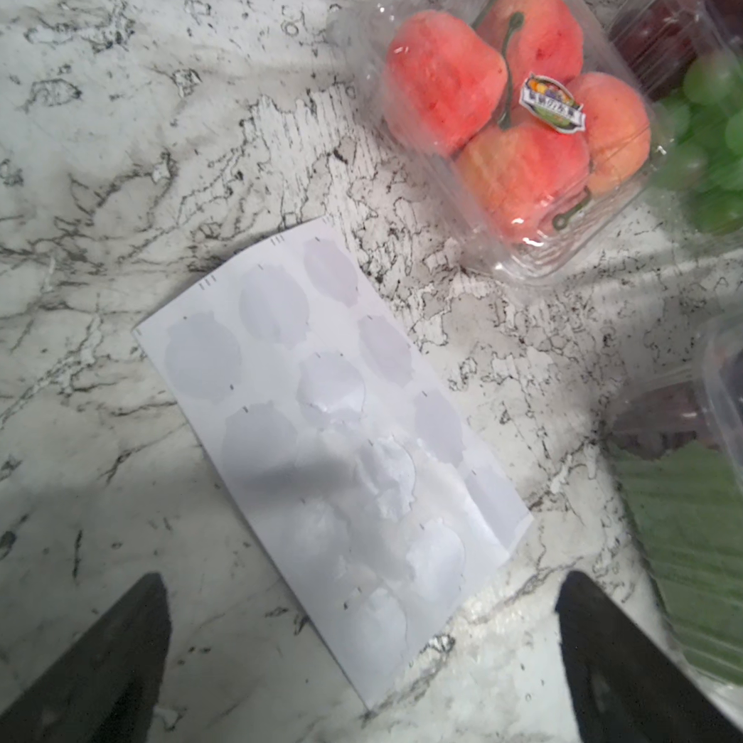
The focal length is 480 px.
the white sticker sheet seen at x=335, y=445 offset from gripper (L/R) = 0.6 cm to the left
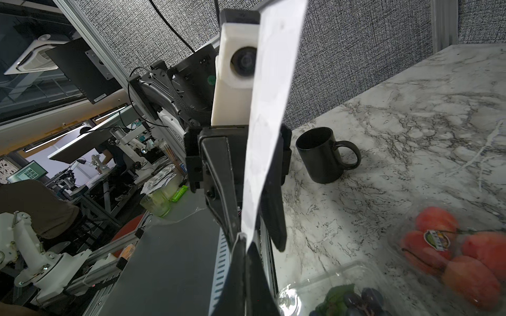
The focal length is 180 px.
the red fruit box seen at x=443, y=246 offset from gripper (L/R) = 23.2 cm to the right
